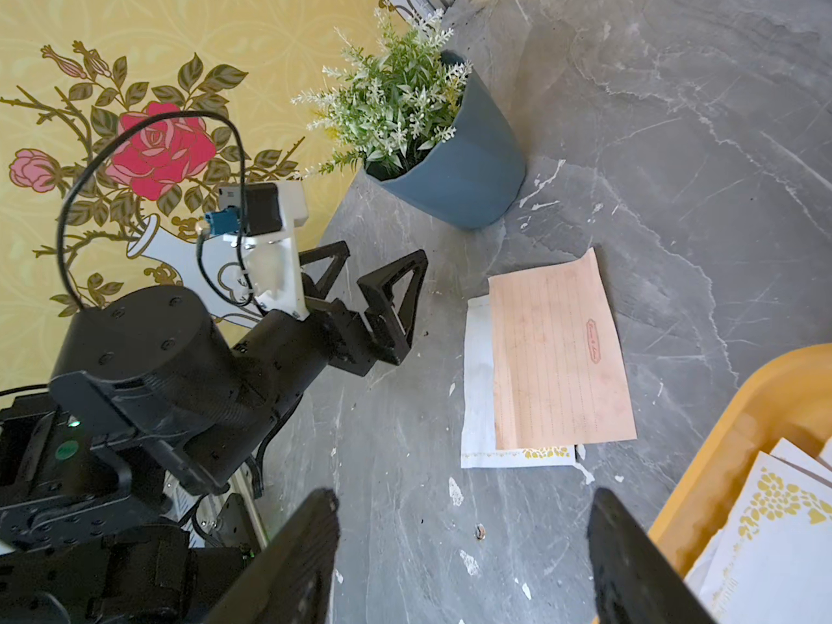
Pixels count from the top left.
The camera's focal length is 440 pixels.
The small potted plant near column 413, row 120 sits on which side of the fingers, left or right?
left
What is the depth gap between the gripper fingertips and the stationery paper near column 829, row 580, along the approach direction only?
0.058 m
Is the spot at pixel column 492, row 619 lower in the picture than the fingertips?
yes
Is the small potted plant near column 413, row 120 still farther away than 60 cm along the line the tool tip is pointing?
no
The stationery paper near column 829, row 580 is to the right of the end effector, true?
yes
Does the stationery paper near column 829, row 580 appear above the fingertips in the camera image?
no
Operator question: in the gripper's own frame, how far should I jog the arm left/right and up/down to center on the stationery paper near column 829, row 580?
right by 0.173 m, down by 0.125 m
